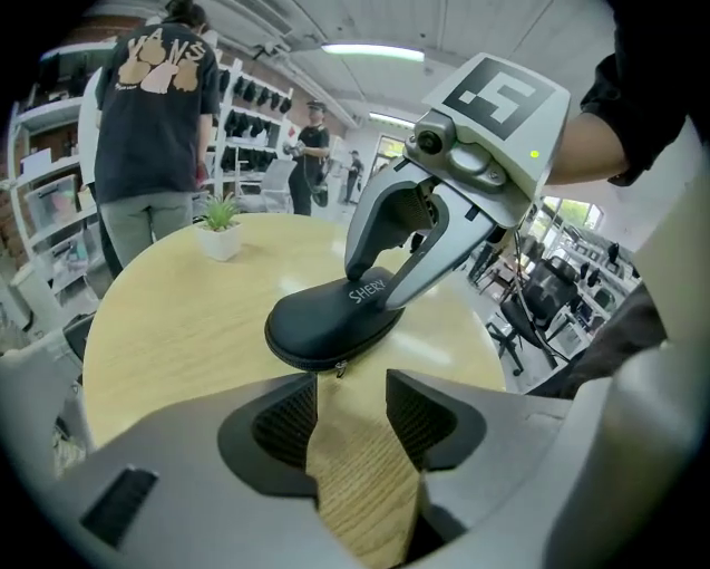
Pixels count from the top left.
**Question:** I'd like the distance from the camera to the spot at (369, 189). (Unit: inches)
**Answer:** 4.6 in

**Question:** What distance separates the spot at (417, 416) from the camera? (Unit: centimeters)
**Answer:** 6.5 cm

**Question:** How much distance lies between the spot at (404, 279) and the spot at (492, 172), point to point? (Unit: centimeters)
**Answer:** 8.5 cm

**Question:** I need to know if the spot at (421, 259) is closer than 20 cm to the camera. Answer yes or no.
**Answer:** Yes

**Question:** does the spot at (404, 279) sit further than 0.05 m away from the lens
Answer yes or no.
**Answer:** Yes

